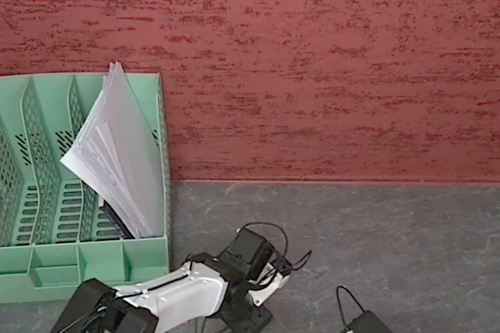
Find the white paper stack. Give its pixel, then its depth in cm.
(118, 144), 95.0 cm
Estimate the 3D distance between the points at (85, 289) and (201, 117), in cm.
63.4
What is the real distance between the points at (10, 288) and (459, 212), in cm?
91.9
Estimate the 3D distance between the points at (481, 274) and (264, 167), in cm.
50.4
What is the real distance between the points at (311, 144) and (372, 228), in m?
0.222
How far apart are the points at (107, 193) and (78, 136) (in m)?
0.108
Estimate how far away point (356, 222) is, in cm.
117.4
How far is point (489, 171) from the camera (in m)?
1.257
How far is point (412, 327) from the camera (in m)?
1.011
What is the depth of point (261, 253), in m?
0.838
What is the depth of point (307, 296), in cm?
104.8
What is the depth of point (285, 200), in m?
1.208
